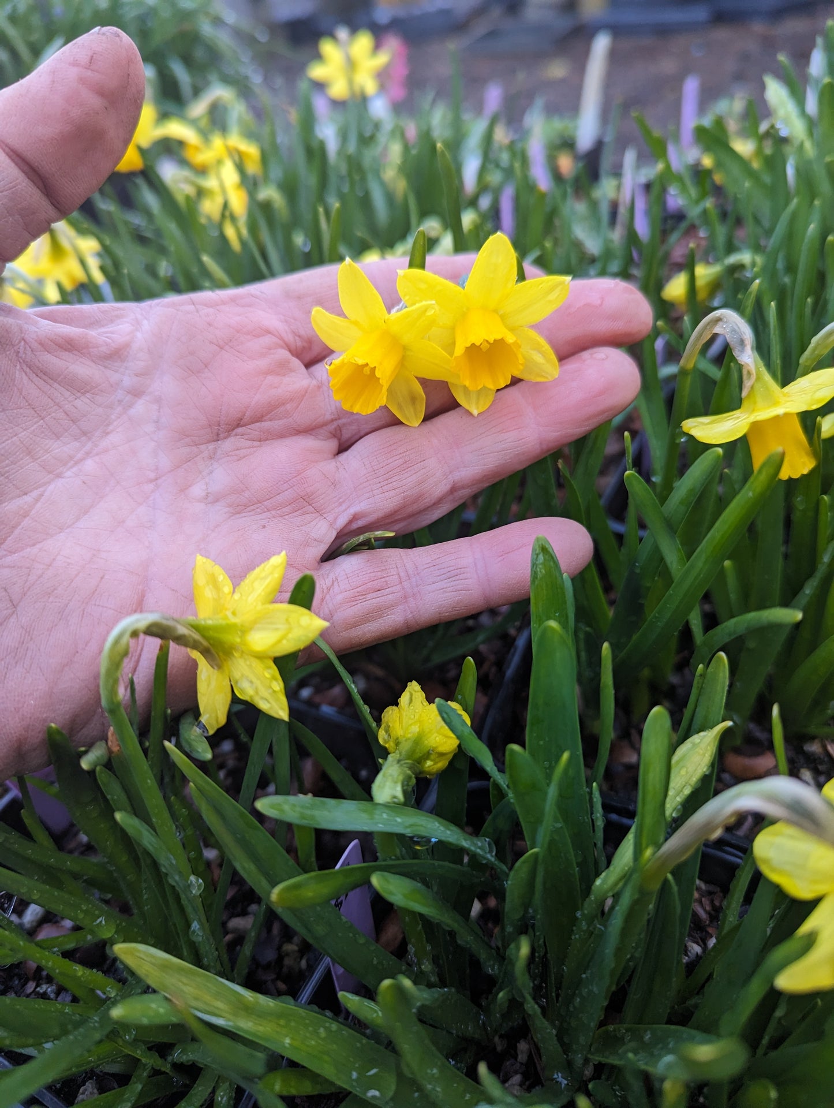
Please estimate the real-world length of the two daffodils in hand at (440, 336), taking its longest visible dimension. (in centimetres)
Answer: 5.1 cm.
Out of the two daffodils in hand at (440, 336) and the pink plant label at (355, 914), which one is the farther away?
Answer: The two daffodils in hand.
